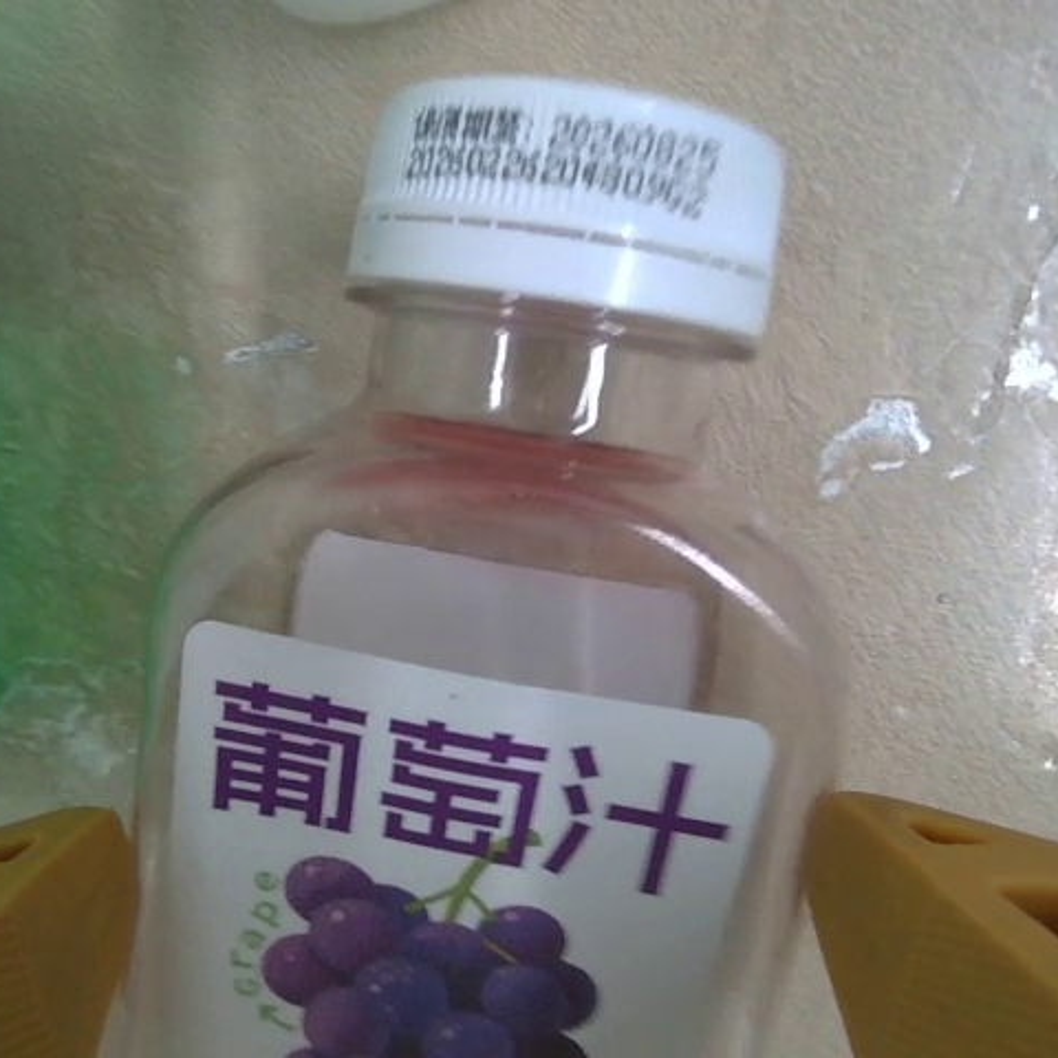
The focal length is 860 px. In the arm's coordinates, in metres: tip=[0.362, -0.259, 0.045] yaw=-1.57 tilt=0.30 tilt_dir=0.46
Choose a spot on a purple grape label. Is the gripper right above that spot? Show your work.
Purple grape label: pixel (503, 876)
Going straight down, the gripper lands at: (461, 836)
Error right in the picture ≈ 0.006 m
Error up in the picture ≈ 0.004 m
Picture right, in the arm's axes = (cos(yaw), sin(yaw)) = (cos(-1.57), sin(-1.57)) = (0.001, -1.000)
Picture up, in the arm's axes = (-sin(yaw), cos(yaw)) = (1.000, 0.001)
Move = error right · picture right + error up · picture up = 0.006 · (0.001, -1.000) + 0.004 · (1.000, 0.001) = (0.004, -0.006) m
New position = tip + move = (0.362, -0.259) + (0.004, -0.006) = (0.366, -0.265) m
Distance to move = √(0.004² + (-0.006)²) = 0.007 m
Lined up (within 0.02 m)? 0.007 < 0.02, so yes
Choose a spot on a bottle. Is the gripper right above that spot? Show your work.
Bottle: pixel (494, 717)
Going straight down, the gripper lands at: (461, 836)
Error right in the picture ≈ 0.005 m
Error up in the picture ≈ 0.020 m
Picture right, in the arm's axes = (cos(yaw), sin(yaw)) = (cos(-1.57), sin(-1.57)) = (0.001, -1.000)
Picture up, in the arm's axes = (-sin(yaw), cos(yaw)) = (1.000, 0.001)
Move = error right · picture right + error up · picture up = 0.005 · (0.001, -1.000) + 0.020 · (1.000, 0.001) = (0.020, -0.005) m
New position = tip + move = (0.362, -0.259) + (0.020, -0.005) = (0.382, -0.264) m
Distance to move = √(0.020² + (-0.005)²) = 0.021 m
Lined up (within 0.02 m)? 0.021 ≥ 0.02, so no
